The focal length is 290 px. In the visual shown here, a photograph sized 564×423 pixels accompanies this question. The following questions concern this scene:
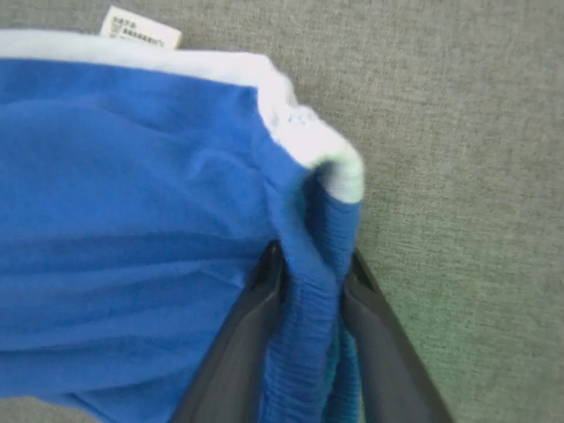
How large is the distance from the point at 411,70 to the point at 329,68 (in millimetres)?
28

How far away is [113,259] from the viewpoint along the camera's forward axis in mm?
102

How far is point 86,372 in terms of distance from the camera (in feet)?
0.35

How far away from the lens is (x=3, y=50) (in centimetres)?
10.5

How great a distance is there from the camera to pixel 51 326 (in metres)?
0.11

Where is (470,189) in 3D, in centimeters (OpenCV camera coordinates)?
(6.3, -0.7, 9.2)

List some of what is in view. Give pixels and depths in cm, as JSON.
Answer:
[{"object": "gathered blue waistband", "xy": [314, 305], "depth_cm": 7.9}]

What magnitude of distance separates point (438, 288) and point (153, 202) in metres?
0.10

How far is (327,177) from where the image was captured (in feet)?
0.26

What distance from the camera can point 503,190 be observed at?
0.295 ft

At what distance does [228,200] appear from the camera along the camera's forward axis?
0.09 meters

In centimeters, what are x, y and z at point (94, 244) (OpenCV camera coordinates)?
(-6.2, 1.1, 10.2)

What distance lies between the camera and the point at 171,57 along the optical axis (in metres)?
0.10

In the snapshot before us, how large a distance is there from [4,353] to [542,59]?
0.22 metres

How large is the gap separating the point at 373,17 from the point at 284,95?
0.155ft
